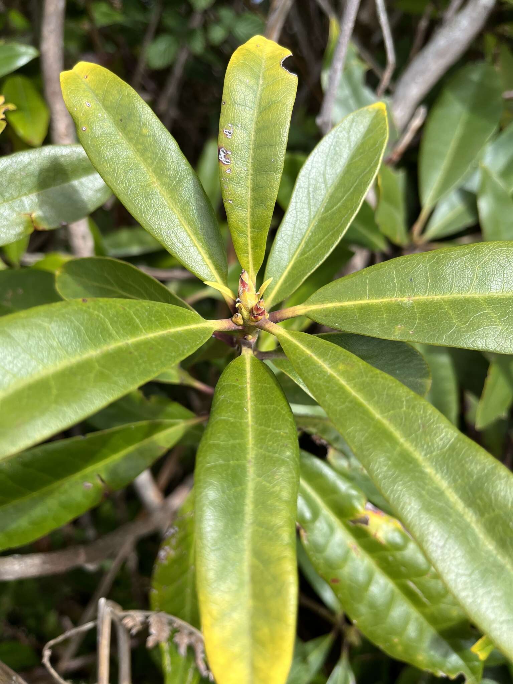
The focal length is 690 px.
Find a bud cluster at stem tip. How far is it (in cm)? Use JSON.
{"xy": [249, 301], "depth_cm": 23.7}
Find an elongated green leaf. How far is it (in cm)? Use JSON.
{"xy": [254, 142], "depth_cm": 24.3}
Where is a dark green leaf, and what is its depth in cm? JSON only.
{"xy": [110, 281], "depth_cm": 27.4}
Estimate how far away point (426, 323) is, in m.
0.225
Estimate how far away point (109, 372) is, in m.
0.199
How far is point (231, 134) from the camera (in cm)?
24.2
